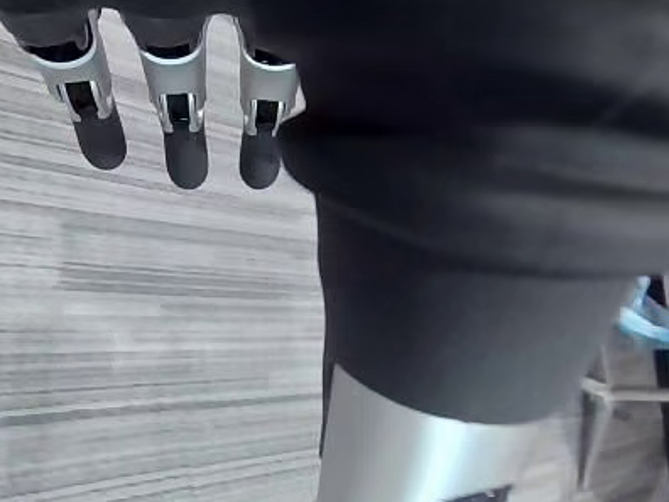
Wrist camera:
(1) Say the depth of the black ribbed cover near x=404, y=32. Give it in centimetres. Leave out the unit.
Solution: 5.0
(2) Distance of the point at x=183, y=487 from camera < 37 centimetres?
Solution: No
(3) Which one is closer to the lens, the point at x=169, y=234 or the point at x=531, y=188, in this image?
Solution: point at x=531, y=188
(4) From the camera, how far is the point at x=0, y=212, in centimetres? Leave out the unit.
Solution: 51.1
